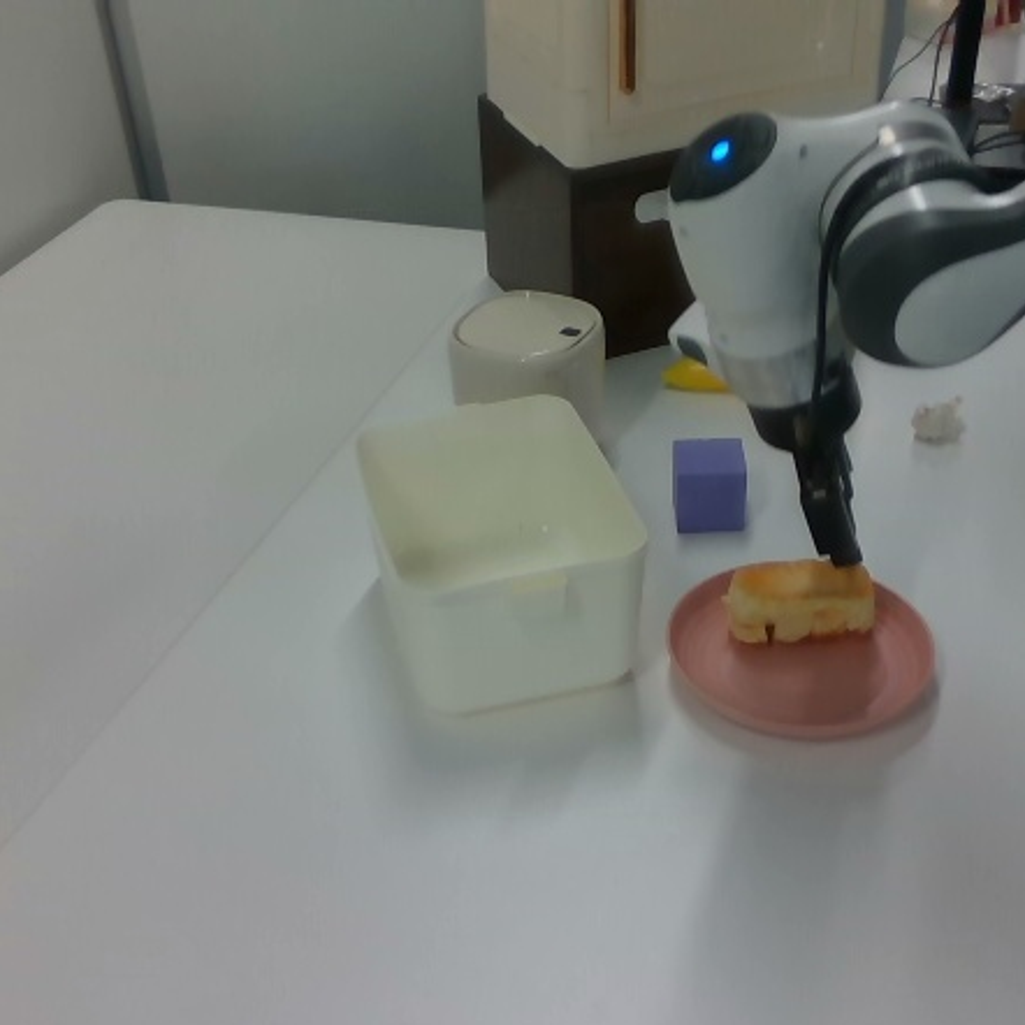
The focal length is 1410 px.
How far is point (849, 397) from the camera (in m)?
0.958
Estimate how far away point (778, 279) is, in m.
0.856
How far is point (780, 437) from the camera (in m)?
0.972
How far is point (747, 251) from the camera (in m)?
0.840
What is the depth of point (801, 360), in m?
0.904
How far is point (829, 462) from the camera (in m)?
0.982
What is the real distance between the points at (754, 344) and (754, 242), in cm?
8.1
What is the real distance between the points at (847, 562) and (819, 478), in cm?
8.9
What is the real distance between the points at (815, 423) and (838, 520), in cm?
7.2
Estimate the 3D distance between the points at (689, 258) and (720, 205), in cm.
4.9
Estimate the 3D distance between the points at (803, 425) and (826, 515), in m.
0.069
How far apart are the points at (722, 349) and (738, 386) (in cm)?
3.3
